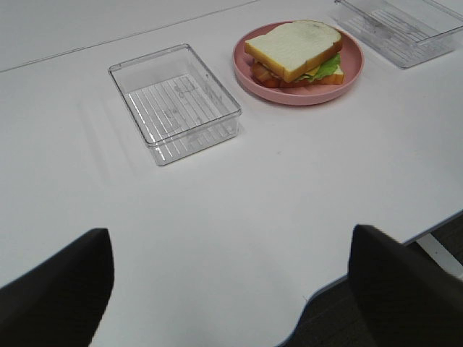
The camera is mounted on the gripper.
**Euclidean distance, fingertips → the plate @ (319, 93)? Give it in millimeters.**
433 millimeters

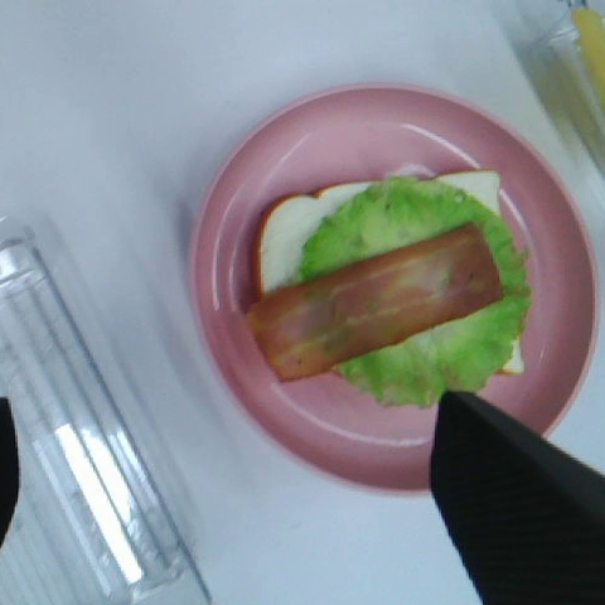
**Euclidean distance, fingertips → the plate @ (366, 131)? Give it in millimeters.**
256 millimeters

